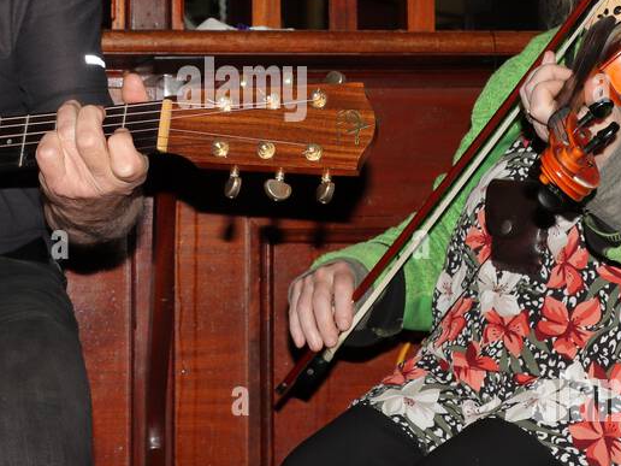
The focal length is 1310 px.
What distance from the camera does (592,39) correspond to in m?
1.57

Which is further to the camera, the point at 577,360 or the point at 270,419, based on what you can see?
the point at 270,419

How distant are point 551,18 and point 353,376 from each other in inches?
29.0

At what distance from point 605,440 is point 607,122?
1.23 ft

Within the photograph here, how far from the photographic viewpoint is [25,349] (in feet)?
5.17

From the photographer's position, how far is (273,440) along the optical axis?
7.68 ft

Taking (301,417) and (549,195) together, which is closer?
(549,195)

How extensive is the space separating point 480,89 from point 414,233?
77 cm

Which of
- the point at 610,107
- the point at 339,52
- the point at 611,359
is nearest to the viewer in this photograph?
the point at 610,107

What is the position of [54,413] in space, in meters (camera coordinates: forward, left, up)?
(1.53, 0.30, -0.21)

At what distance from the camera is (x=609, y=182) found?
1.28 metres

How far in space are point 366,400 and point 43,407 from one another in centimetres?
41

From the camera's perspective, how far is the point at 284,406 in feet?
7.69

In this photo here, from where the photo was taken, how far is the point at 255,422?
232 cm

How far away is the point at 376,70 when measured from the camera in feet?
7.42

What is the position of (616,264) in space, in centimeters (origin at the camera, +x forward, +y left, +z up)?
(143, -33, -3)

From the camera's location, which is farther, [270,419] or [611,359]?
[270,419]

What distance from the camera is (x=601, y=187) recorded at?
1282 millimetres

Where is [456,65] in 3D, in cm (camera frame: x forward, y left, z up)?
(226, -25, 29)

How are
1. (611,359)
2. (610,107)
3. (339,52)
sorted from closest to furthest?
(610,107)
(611,359)
(339,52)

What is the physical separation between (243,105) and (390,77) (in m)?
0.89

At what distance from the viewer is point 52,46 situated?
176cm

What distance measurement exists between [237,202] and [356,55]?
34 centimetres
